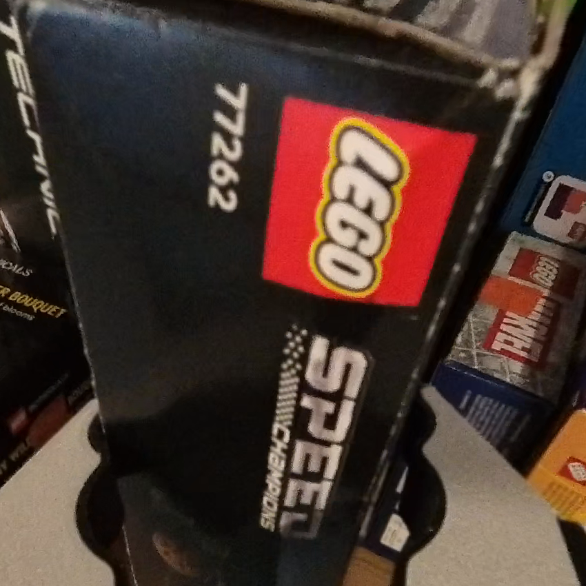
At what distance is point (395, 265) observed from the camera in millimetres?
70

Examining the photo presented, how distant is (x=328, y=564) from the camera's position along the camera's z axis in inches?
4.19

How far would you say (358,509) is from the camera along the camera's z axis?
0.314ft

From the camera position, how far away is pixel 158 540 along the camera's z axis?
0.12 m

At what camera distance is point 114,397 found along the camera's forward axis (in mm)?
97

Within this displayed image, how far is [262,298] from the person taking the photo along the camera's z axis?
0.08m

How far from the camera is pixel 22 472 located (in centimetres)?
9.4

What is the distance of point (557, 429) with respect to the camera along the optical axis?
19.1 cm

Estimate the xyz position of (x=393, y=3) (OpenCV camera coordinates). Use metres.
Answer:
(0.010, -0.029, 0.070)

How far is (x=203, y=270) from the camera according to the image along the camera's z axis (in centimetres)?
7.7
